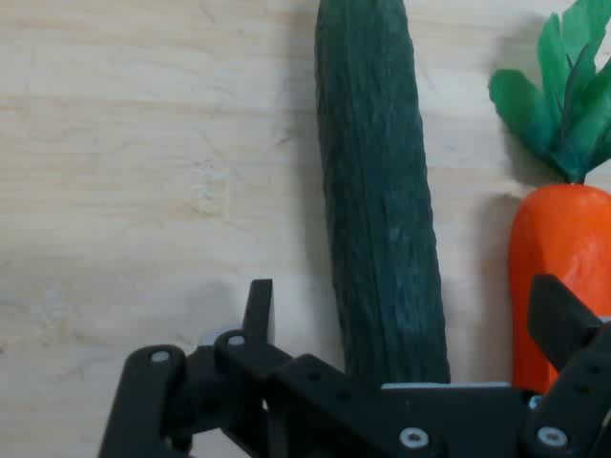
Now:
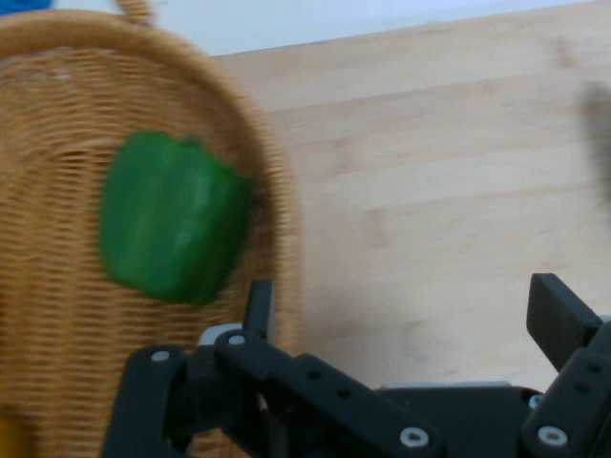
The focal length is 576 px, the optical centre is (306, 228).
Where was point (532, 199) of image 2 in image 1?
[196, 120]
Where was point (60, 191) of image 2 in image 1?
out of view
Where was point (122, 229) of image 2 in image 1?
out of view
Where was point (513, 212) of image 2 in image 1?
[166, 132]
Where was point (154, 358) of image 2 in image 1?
on the gripper
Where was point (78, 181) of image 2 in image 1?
out of view
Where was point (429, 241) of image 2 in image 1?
[31, 153]
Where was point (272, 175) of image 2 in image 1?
out of view
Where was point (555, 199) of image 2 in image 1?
[227, 125]
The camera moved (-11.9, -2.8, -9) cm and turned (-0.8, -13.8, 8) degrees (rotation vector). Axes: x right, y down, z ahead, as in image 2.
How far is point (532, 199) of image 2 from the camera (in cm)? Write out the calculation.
In image 1: (196, 120)
Lens distortion: small
Without the rotation = (196, 120) rotated by (0.8, 13.8, -8) degrees = (321, 120)
Disparity in x = 321 - 532 = -211 px
Pixels from centre = 321 - 306 = 15 px
Depth = (focal length * move right - pixels from centre * move ahead) / disparity = (576 * (-11.9) - 15 * (-9)) / (-211) = (-6854.4 - (-135)) / (-211) = -6719.4 / (-211) = 31.8 cm
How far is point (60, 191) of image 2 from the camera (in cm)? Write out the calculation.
In image 1: out of view, so can't triangulate
Depth ≈ 34.0 cm
